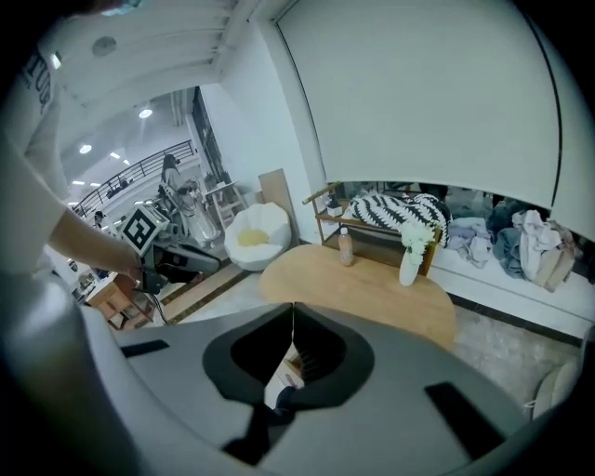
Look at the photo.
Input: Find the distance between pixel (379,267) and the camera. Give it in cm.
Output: 65.9 cm or so.
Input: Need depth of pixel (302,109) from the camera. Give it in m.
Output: I'd say 1.001 m.
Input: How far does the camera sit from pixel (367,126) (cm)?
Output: It's about 78.3 cm away.
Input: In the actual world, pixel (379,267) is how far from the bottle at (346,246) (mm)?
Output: They're about 222 mm apart.
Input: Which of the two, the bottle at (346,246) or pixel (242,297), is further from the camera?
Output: Pixel (242,297), I'd say.
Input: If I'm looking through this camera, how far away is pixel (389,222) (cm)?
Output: The camera is 52.2 cm from pixel (389,222).
